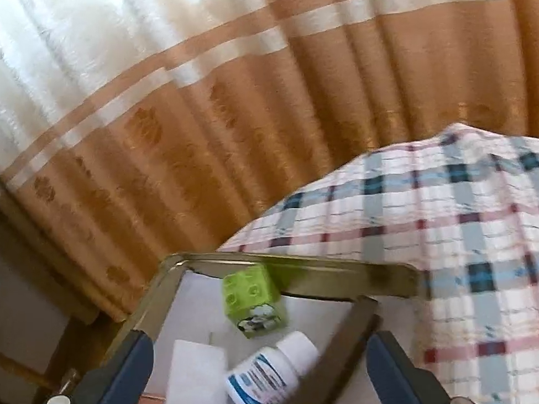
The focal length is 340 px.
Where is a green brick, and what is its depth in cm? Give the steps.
Location: (252, 301)
Opposite edges: (239, 271), (264, 333)
Size in the image = √((264 − 239)² + (333 − 271)²) = 67 px
True size ≈ 4.7 cm
Distance = focal length × true size ÷ size in the image = 340 × 4.7 ÷ 67 = 23.9 cm
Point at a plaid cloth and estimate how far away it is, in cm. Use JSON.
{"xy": [510, 246], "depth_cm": 19.9}
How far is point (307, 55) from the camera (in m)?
0.42
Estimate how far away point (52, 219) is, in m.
0.82
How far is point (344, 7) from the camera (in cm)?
34.8
